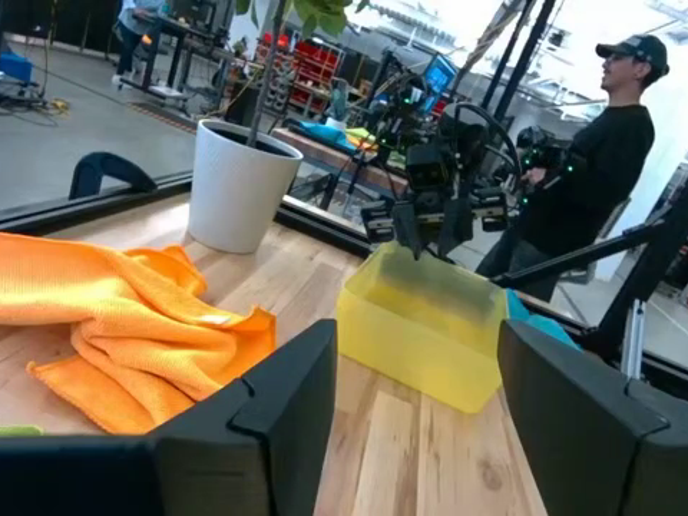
1. Is the distance from the camera to pixel x=476, y=168 greater than the distance to pixel x=423, y=447? Write 1 for yes and 0 for no.
1
2. Work out how far pixel x=211, y=207 is from the camera's viewpoint. (in cm) Tell me briefly.
It's about 58.4 centimetres away.
3. camera distance: pixel x=60, y=392 less than pixel x=445, y=427? Write 1 for yes and 0 for no.
1
4. Tell me how far into the scene pixel x=30, y=396 sits, measured from the camera. (in cm) Tell me briefly.
It's roughly 30.6 centimetres from the lens.
5. Could you estimate how far pixel x=230, y=156 is from the camera? (in cm) Tell me briefly.
Maybe 54.8 centimetres.
6. Between pixel x=211, y=207 and pixel x=476, y=168, what's the distance? (in cm) Tell me briefly.
About 33.4 centimetres, straight-line.
